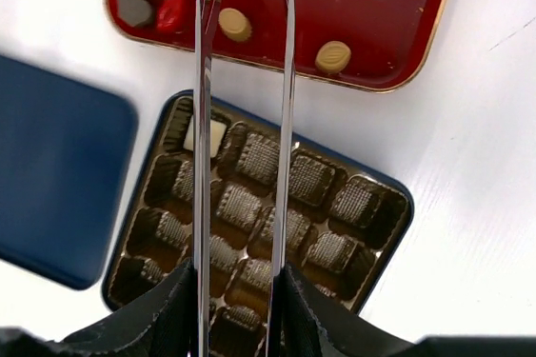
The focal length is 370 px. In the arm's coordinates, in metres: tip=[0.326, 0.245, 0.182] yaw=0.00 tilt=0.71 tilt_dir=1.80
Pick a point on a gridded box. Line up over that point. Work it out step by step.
Gridded box: at (357, 203)
Spot straight below the gripper: (279, 207)
Offset right in the picture ≈ 0.062 m
Offset up in the picture ≈ 0.007 m
Picture right, in the arm's axes = (cos(yaw), sin(yaw)) = (cos(0.00), sin(0.00)) = (1.000, 0.000)
Picture up, in the arm's axes = (-sin(yaw), cos(yaw)) = (0.000, 1.000)
Move = offset right × picture right + offset up × picture up = 0.062 × (1.000, 0.000) + 0.007 × (0.000, 1.000) = (0.062, 0.007) m
Goal = tip + move = (0.326, 0.245) + (0.062, 0.007) = (0.388, 0.252) m
Length of the move = √(0.062² + 0.007²) = 0.062 m
Lined up before moving (within 0.02 m)? 0.062 ≥ 0.02, so no
